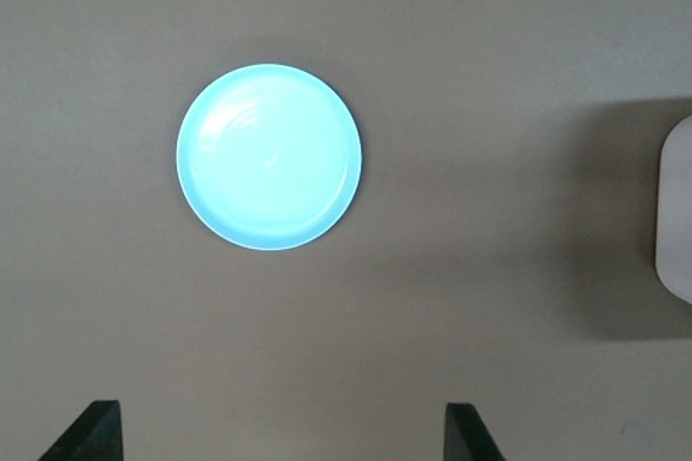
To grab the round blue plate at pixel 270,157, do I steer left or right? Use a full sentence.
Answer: With the gripper as reference, the round blue plate at pixel 270,157 sits to the left.
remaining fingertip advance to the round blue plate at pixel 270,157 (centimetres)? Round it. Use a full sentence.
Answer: The gripper's remaining advance to be level with the round blue plate at pixel 270,157 is 41 cm.
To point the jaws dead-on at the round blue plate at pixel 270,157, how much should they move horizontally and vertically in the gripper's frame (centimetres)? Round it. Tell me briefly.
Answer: Move 4 cm to the left and 10 cm up.
